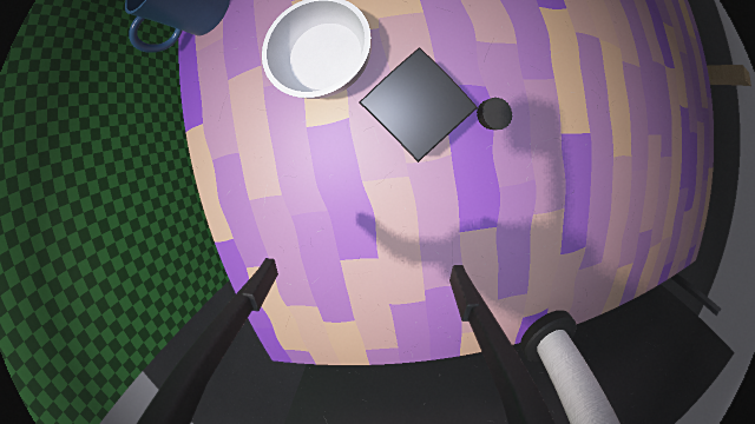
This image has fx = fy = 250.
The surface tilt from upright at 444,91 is 90°.
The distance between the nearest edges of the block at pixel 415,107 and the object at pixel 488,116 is 1.8 cm.
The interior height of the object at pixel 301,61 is 3.4 cm.
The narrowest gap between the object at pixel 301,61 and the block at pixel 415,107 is 2.1 cm.
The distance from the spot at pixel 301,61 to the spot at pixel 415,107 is 12.9 cm.
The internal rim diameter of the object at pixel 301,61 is 8.5 cm.
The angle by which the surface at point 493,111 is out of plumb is 90°.
